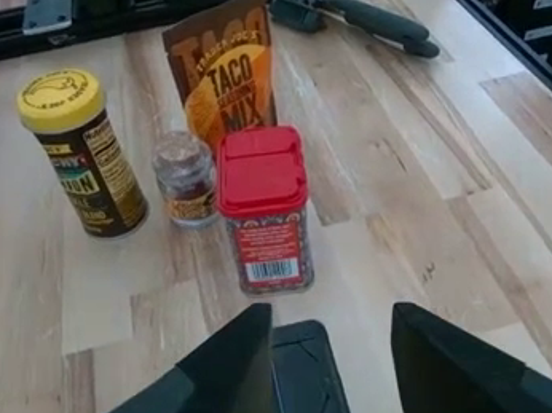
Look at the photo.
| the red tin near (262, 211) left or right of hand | Left |
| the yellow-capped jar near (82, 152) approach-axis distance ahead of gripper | 21.1 cm |
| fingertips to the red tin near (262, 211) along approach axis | 16.0 cm |
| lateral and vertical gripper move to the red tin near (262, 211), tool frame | Left by 2.6 cm, then down by 2.2 cm |
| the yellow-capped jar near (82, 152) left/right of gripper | Left |
